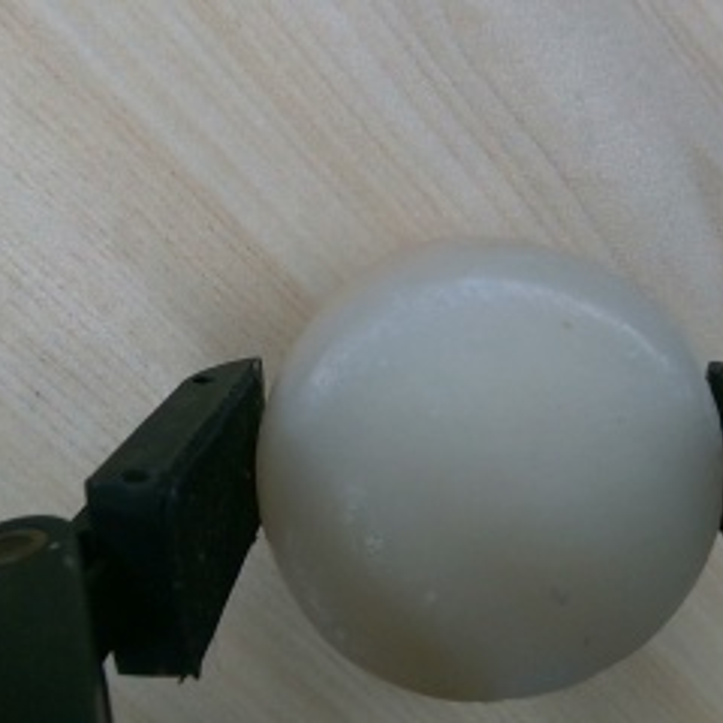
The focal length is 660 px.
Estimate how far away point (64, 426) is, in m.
0.12
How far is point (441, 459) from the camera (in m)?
0.07
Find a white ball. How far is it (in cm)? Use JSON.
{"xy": [492, 456], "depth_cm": 7.5}
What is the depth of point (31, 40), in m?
0.11
